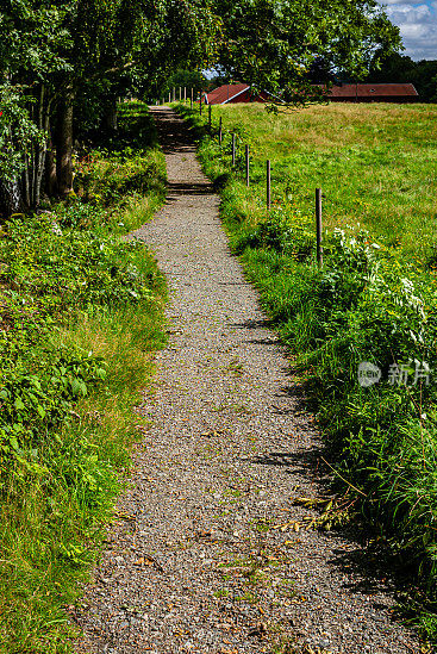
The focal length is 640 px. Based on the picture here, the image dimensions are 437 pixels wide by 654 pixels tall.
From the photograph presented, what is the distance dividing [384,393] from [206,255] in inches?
337

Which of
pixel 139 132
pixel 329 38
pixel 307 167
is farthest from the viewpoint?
pixel 139 132

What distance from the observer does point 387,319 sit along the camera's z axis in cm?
643

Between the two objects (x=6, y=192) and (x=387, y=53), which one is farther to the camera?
(x=387, y=53)

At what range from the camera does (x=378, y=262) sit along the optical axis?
8397 millimetres

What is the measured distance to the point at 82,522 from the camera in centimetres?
442

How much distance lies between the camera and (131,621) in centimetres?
364

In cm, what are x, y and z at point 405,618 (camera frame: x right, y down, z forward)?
(110, 171, 361)

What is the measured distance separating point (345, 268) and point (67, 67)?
23.0 ft

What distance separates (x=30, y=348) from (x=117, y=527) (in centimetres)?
238

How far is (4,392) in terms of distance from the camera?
5.00 metres

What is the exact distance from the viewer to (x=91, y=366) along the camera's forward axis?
622 centimetres

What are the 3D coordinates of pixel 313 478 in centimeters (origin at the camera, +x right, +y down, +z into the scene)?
(80, 127, 526)

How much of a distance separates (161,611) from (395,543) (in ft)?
5.27

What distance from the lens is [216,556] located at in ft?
13.9

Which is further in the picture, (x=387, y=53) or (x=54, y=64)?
(x=387, y=53)

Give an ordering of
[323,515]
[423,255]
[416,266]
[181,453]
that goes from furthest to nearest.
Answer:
[423,255]
[416,266]
[181,453]
[323,515]

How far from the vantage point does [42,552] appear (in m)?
3.96

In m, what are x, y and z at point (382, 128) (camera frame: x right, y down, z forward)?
(9.77, -11.75, 38.67)

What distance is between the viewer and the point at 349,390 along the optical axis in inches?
247

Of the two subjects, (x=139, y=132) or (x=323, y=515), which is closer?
(x=323, y=515)

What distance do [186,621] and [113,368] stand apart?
3548 millimetres

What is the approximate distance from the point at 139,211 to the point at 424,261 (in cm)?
828
